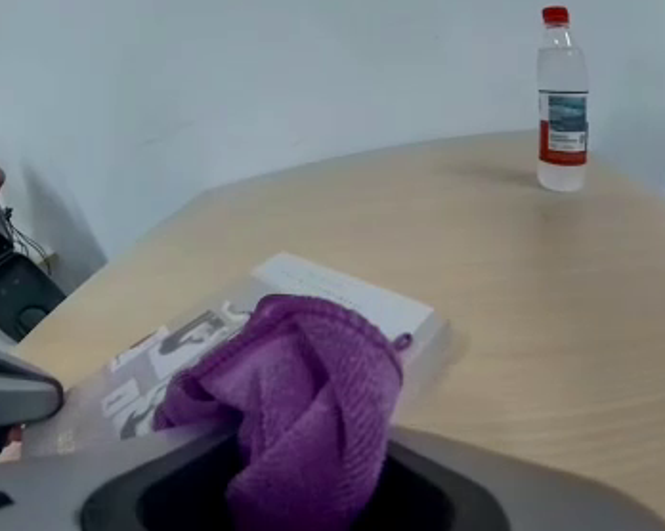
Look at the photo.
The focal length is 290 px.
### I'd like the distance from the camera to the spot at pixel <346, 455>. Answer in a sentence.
The scene depth at the spot at pixel <346, 455> is 0.066m.

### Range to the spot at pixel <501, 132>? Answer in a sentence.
The spot at pixel <501, 132> is at a depth of 0.678m.

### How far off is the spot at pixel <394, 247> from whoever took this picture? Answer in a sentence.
The z-distance from the camera to the spot at pixel <394, 247> is 0.316m.

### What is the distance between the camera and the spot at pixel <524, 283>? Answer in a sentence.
The range from the camera to the spot at pixel <524, 283> is 0.221m.

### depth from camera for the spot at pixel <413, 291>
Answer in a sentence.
From the lens, the spot at pixel <413, 291> is about 0.246m away.

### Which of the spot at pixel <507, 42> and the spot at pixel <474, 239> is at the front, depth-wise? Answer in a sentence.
Comparing how far the spot at pixel <507, 42> and the spot at pixel <474, 239> are from the camera, the nearer is the spot at pixel <474, 239>.

